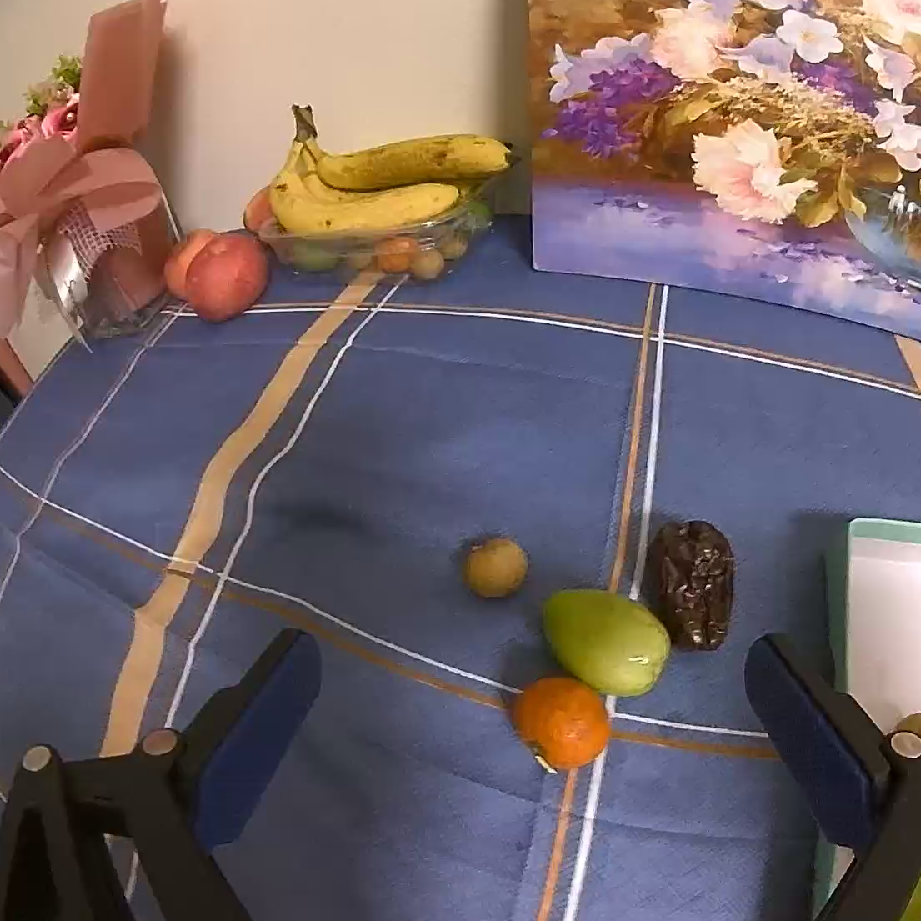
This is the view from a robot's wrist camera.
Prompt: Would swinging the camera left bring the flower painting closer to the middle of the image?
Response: no

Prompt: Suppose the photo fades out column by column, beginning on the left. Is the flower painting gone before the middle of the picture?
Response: no

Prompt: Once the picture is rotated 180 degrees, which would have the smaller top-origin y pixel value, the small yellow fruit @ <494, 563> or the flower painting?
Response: the small yellow fruit

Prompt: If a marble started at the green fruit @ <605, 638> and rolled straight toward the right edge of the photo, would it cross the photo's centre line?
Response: no

